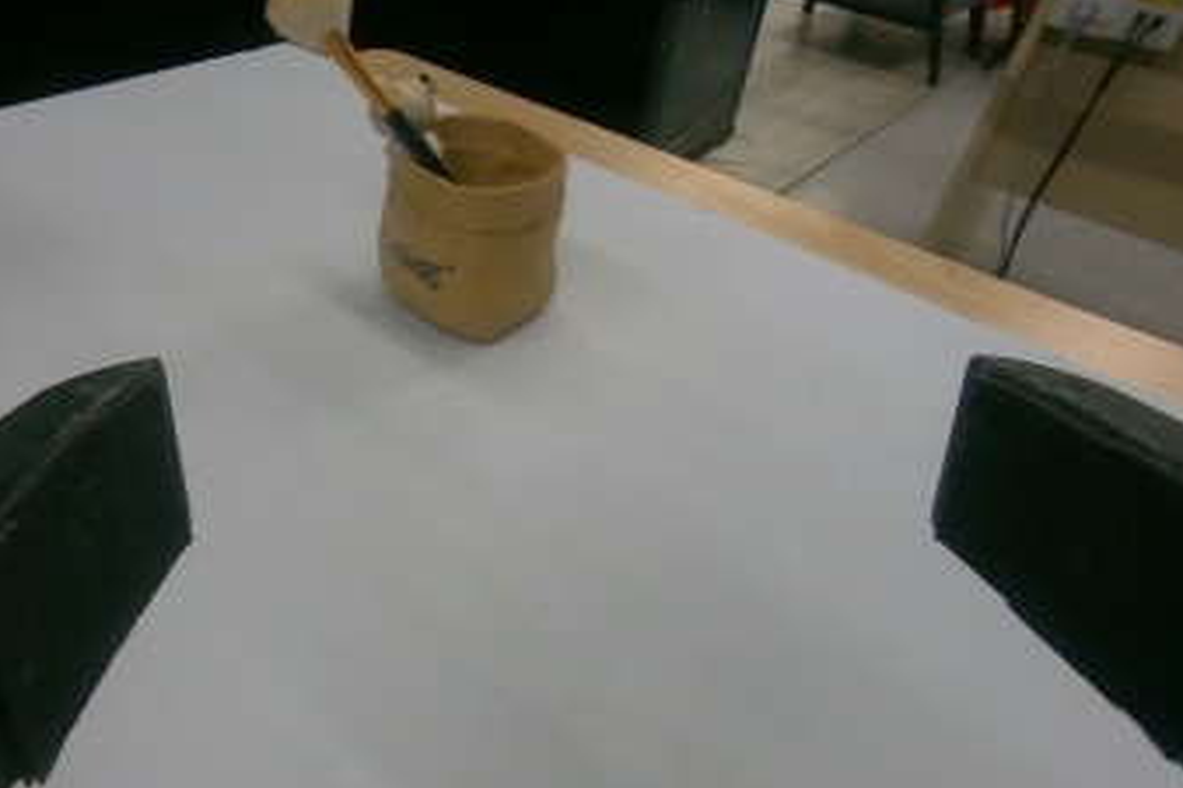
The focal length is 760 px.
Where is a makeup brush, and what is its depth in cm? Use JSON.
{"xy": [309, 22], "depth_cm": 27.3}
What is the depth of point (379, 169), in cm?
47.8
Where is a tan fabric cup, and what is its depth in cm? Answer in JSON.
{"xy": [467, 232], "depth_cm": 31.1}
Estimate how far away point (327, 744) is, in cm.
20.9
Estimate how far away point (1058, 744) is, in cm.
22.0
